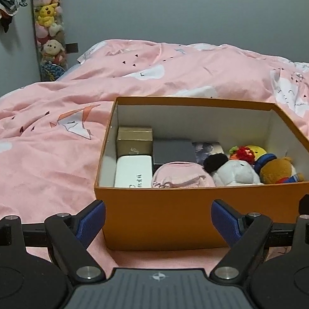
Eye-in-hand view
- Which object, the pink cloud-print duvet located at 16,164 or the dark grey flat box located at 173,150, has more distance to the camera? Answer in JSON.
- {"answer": "dark grey flat box"}
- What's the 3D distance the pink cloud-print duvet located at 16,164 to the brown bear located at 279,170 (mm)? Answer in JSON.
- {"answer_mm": 387}
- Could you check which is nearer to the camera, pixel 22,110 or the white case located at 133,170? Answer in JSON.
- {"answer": "white case located at 133,170"}
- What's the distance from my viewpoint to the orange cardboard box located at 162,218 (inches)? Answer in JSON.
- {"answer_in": 9.7}
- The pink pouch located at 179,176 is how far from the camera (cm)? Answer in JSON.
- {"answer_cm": 32.7}
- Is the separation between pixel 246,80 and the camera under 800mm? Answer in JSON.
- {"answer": true}
